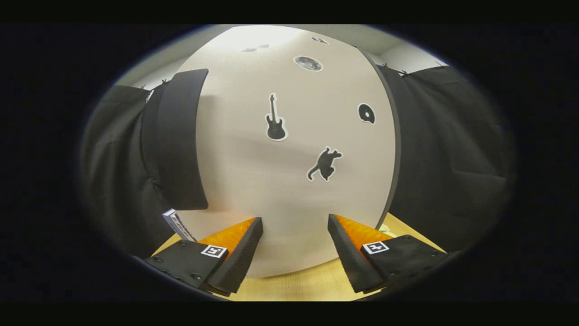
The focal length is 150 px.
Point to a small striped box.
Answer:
[177, 224]

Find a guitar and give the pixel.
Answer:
(272,121)

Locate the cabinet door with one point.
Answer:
[289,181]

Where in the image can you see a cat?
[325,164]

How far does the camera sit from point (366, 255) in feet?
0.23

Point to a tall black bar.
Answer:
[178, 136]

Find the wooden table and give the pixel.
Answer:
(294, 287)

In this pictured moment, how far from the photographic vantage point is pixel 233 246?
88mm

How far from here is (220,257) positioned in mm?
66

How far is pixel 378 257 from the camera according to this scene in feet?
0.20

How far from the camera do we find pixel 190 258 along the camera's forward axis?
55 millimetres
